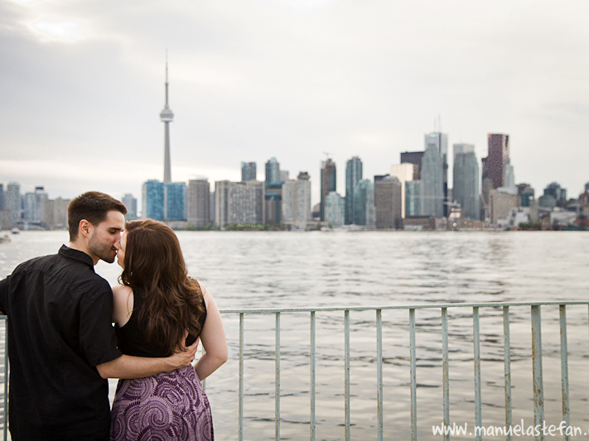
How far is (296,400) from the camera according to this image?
1025 cm

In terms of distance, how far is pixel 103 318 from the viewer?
2.56 m

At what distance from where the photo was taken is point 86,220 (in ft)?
9.23

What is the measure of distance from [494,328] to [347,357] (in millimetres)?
16087

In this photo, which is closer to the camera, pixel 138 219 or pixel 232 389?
pixel 138 219

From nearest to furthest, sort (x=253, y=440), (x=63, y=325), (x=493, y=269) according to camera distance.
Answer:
(x=63, y=325) < (x=253, y=440) < (x=493, y=269)

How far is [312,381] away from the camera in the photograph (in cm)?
413

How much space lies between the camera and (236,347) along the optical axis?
624 inches

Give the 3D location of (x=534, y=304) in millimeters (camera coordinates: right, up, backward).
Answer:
(1730, -609, -4112)

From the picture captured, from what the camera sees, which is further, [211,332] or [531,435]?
[531,435]

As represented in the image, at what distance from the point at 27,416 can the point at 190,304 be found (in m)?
0.96

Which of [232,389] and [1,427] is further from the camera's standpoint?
[232,389]

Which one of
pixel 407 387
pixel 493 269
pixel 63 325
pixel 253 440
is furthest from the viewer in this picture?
pixel 493 269

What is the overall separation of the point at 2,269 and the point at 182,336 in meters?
57.5

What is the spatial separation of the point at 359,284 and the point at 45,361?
116 ft

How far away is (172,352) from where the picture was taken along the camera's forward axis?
2731 millimetres

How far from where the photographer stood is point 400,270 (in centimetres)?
4890

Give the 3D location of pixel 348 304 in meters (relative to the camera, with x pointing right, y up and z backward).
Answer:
(2.41, -3.76, -25.50)

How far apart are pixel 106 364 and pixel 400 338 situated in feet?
49.9

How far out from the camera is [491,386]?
1125 cm

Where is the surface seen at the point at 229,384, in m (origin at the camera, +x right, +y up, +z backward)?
(-1.34, -3.36, -11.59)

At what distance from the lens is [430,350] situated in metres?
14.8

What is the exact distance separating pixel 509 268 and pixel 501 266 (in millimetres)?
3349
